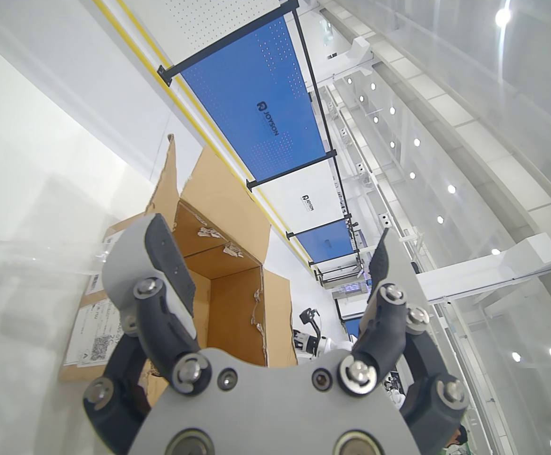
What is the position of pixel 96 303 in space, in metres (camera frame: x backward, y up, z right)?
(-0.300, -0.103, -0.244)

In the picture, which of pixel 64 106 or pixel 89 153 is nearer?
pixel 89 153

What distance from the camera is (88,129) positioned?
1.069 metres

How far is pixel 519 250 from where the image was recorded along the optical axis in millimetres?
3990

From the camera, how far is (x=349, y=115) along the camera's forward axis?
6.610 metres

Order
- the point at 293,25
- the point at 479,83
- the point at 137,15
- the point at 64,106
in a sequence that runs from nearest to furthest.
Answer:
1. the point at 64,106
2. the point at 137,15
3. the point at 293,25
4. the point at 479,83

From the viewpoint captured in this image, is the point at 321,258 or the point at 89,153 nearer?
the point at 89,153

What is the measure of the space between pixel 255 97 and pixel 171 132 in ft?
2.815

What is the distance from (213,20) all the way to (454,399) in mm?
2282

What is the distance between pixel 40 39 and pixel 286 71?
5.347 ft

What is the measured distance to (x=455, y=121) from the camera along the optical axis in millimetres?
4397

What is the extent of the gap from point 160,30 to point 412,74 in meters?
5.678

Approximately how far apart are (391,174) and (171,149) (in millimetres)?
7229

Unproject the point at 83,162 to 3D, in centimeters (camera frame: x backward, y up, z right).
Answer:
(-38.1, 11.5, -34.1)

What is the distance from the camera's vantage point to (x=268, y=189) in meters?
3.064

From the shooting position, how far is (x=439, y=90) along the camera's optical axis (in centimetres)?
466.4

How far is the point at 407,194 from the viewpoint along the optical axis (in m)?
6.166

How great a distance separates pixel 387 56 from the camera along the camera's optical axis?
527.4cm

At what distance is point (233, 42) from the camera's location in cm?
170.7

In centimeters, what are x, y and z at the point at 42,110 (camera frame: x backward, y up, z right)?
(-33.2, 18.9, -37.9)

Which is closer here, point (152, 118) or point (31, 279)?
point (31, 279)

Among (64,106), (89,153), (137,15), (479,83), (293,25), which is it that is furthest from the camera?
(479,83)

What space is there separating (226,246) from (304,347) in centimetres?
50.8
